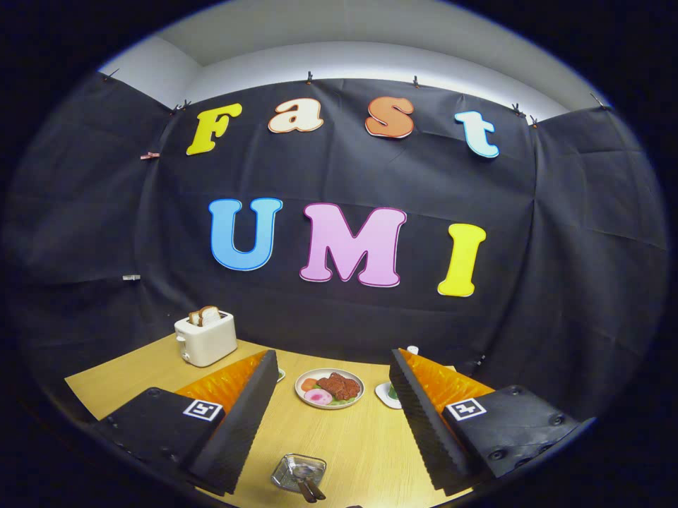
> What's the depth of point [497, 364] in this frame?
approx. 68.2 centimetres
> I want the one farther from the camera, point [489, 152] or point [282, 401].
point [489, 152]
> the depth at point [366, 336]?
approx. 79.1 centimetres
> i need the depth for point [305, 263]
approx. 80.2 centimetres
